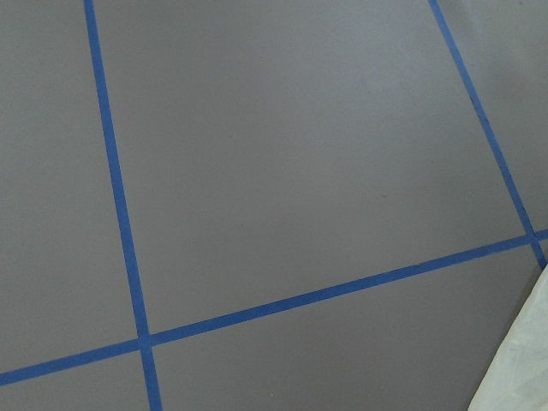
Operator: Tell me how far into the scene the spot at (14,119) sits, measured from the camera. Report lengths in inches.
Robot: about 15.5 in
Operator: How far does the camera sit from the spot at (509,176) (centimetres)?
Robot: about 43.7 cm
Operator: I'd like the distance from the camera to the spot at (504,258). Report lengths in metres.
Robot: about 0.410 m
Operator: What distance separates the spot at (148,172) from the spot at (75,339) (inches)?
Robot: about 6.5 in
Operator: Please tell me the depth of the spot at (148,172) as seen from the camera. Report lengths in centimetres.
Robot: about 39.4 cm
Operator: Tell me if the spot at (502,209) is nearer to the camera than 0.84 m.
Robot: yep
